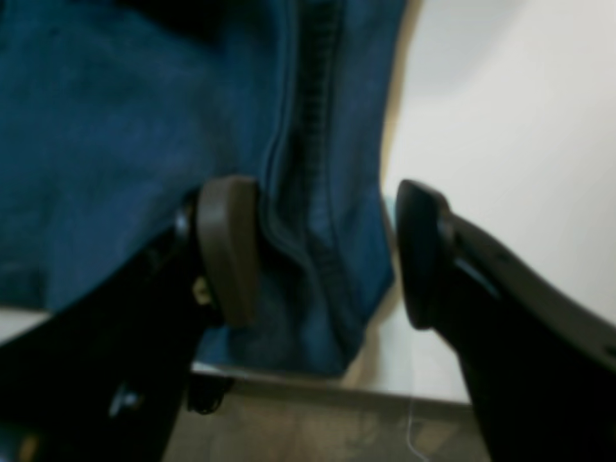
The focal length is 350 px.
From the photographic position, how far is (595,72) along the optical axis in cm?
10.1

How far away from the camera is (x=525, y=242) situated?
10.9 cm

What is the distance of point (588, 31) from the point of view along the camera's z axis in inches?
3.93

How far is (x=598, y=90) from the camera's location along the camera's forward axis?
10.2 centimetres

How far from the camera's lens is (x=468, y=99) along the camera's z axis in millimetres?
104

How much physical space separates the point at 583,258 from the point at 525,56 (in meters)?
0.066

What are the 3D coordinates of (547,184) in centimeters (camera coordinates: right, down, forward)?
(7.5, -1.5, 10.6)

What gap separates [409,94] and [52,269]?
0.126 m

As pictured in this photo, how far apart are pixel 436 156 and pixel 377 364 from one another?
0.230ft

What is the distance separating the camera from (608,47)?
3.94 inches

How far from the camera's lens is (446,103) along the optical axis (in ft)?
0.343

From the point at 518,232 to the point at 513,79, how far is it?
4.7 cm

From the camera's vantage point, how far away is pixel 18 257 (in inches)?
4.67

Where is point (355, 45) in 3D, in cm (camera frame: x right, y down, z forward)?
(1.3, -5.1, 9.7)

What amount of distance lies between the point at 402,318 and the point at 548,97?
3.20 inches

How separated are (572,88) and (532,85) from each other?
0.041ft

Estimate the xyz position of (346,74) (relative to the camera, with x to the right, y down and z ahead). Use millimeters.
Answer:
(11, -43, 97)

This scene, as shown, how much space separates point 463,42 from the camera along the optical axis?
10.2 cm
